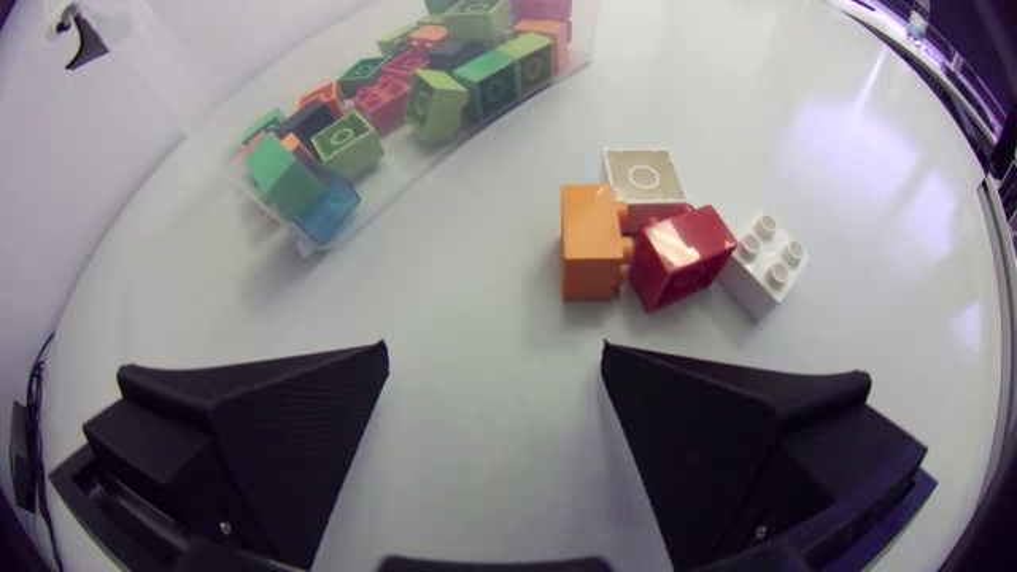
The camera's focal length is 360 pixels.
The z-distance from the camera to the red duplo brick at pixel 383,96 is 13.5 centimetres.
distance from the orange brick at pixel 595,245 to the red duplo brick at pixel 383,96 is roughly 10.4 centimetres
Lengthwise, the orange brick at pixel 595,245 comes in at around 4.1 centimetres.
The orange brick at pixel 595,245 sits 11.1 centimetres from the camera.
